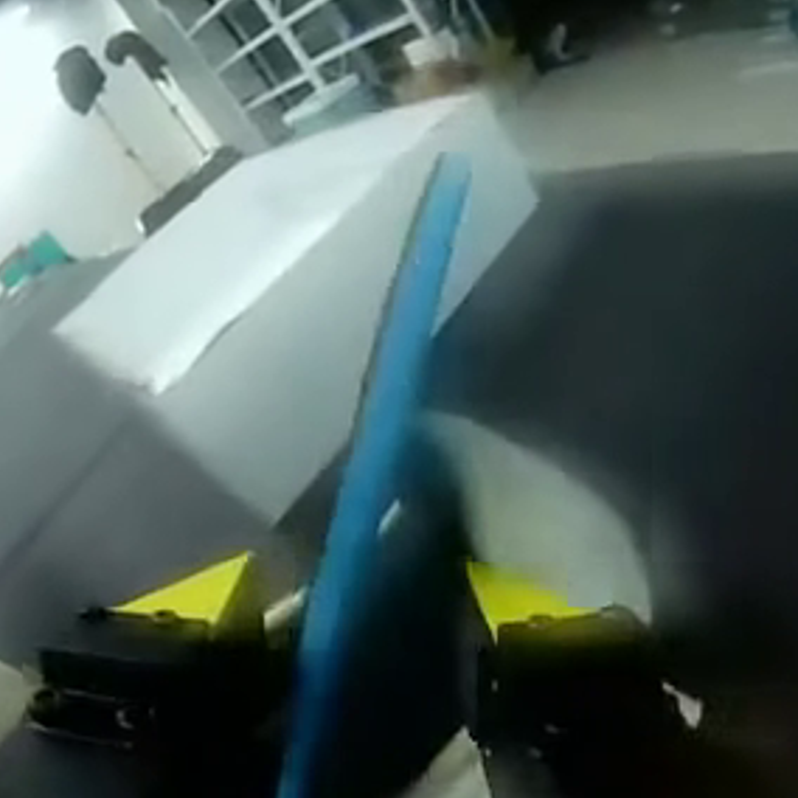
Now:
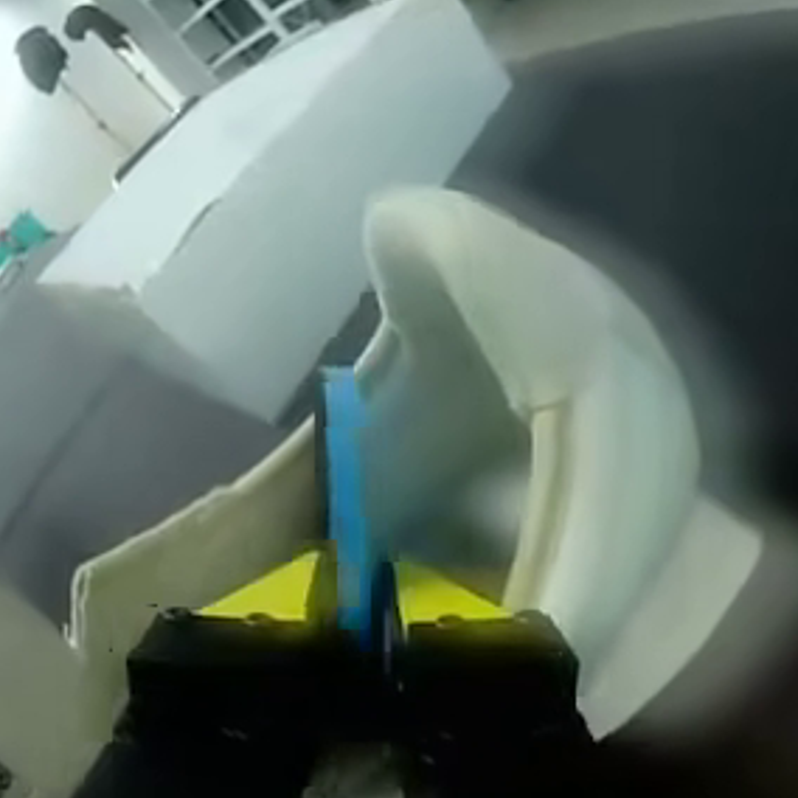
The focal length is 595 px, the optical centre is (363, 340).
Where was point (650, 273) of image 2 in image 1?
[642, 431]
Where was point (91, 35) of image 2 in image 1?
[130, 61]
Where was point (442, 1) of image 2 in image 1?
[477, 112]
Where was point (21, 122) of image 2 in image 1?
[51, 138]
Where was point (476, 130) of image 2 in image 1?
[498, 248]
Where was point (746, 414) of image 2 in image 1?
[707, 583]
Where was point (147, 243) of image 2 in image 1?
[170, 334]
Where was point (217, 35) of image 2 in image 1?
[255, 76]
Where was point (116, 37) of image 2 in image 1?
[155, 68]
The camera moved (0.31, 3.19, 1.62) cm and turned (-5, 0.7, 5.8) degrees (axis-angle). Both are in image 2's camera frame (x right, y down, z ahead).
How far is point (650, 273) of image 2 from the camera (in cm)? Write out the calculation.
Match in image 1: (642, 431)
Lens distortion: too large to triangulate
Depth: about 21.0 cm
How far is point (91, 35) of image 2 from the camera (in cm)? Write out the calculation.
Match in image 1: (130, 61)
Lens distortion: too large to triangulate
Depth: about 393.2 cm
